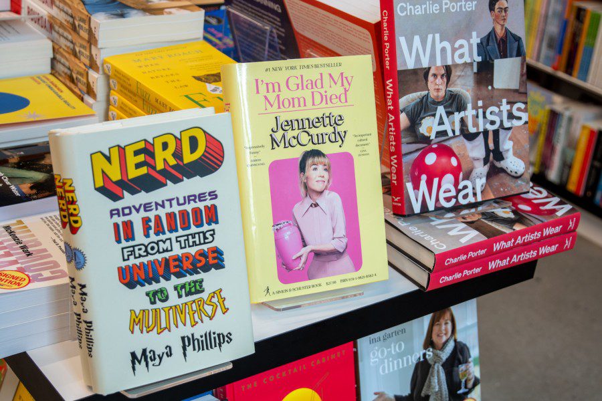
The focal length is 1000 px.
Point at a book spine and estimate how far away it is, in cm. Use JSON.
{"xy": [69, 254], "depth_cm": 80.5}
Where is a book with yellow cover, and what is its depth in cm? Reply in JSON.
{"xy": [308, 174], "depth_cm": 91.5}
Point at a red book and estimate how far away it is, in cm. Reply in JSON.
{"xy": [479, 228], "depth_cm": 98.1}
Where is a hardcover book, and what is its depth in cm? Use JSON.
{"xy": [154, 244], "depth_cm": 81.7}
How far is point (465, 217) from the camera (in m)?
1.003
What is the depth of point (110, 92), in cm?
121.4
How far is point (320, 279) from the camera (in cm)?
92.2
